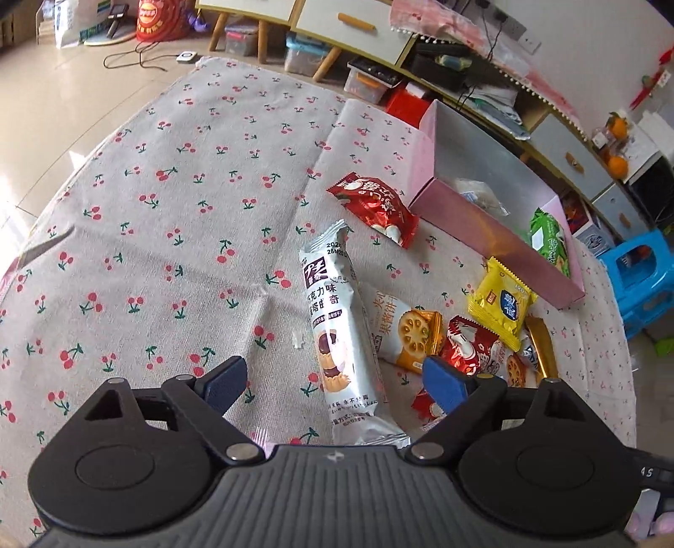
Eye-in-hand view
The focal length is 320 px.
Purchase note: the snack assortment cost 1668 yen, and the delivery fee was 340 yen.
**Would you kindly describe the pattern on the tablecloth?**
It has small red cherries with green stems and leaves scattered over a pale background.

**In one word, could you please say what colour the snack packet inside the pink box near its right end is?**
Green

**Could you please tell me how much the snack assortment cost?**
1668 yen

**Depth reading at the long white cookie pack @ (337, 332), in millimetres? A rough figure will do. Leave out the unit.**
169

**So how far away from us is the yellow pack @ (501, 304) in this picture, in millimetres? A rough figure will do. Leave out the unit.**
239

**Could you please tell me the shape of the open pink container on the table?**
Rectangular box

